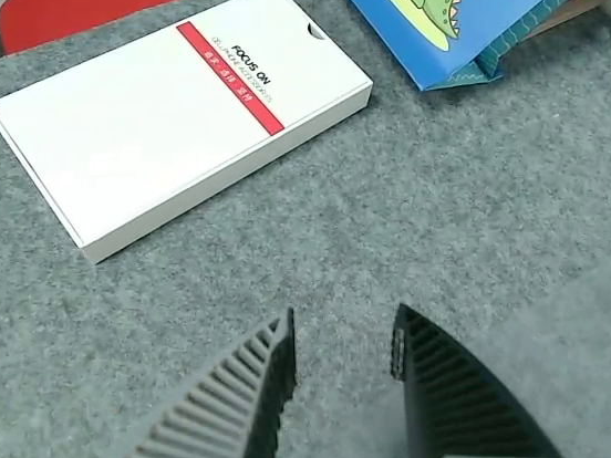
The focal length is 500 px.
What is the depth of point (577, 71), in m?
0.347
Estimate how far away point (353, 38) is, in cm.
33.0
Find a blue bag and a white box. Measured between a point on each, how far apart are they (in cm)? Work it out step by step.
Blue bag: pixel (472, 21), depth: about 28.3 cm
White box: pixel (182, 108), depth: about 26.3 cm
Gap across the image: about 16.7 cm
Depth gap = 28.3 - 26.3 = 2.0 cm
Straight-line distance = sqrt(gap across the image^2 + depth gap^2) = sqrt(16.7^2 + 2.0^2) = 16.8 cm
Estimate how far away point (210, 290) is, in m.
0.248
